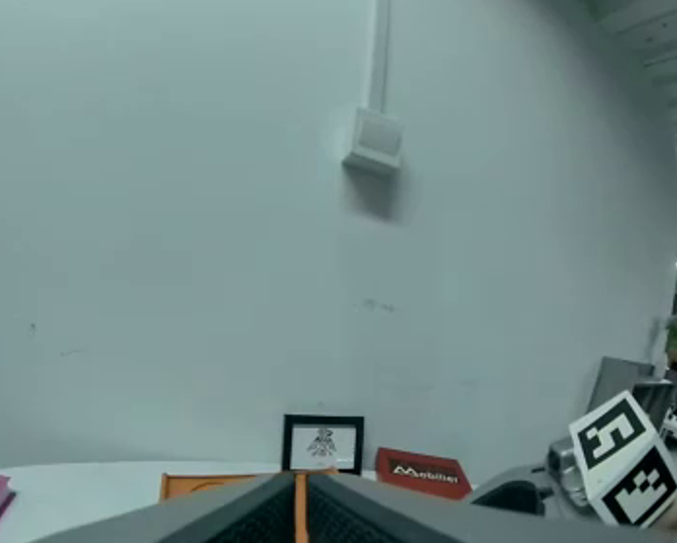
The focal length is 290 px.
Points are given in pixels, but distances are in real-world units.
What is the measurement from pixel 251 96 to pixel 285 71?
0.076 meters

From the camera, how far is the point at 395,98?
1.741ft

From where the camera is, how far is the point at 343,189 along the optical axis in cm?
49.5

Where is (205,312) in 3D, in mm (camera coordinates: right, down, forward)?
(-203, 58, 416)

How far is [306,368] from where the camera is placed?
47.4 cm

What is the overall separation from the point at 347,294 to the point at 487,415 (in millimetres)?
485

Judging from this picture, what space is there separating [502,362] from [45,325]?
920mm

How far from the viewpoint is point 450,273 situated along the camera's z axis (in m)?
0.576

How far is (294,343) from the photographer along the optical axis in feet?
1.530

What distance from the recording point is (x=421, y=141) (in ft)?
1.802

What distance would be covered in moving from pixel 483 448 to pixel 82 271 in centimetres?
93.8

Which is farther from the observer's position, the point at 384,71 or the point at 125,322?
the point at 384,71

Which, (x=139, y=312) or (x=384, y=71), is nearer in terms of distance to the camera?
(x=139, y=312)

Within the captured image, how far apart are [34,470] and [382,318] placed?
65.0 centimetres

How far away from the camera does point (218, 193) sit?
0.424 m

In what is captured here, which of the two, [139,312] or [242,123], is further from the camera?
[242,123]

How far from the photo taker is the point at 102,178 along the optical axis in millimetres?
359

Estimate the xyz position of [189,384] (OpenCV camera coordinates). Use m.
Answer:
(-0.236, 0.176, 0.404)

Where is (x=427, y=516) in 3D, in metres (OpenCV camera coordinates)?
(0.027, 0.064, 0.061)

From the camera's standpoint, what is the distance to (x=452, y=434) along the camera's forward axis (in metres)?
0.598

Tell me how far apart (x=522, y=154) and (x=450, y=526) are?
799 mm
